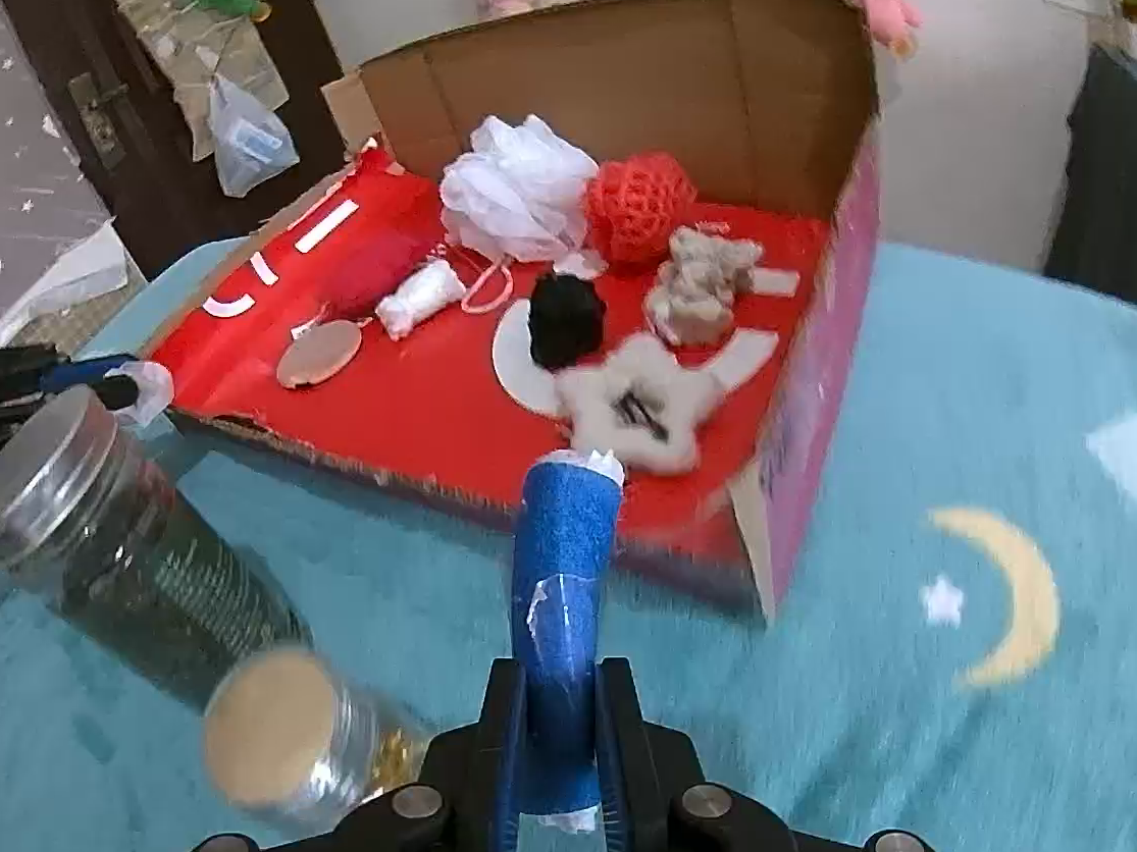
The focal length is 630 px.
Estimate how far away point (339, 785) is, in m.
0.109
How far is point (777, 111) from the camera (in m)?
0.267
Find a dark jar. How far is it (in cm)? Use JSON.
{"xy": [153, 551], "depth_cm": 14.9}
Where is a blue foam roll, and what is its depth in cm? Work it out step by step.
Location: (565, 583)
Opposite edges: (546, 819), (573, 452)
Size in the image = √((573 - 546)² + (819 - 452)²) = 368 px
Physical size ≈ 7.6 cm
Distance = focal length · physical size / size in the image = 630 · 7.6 / 368 = 13.0 cm
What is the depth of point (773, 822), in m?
0.072
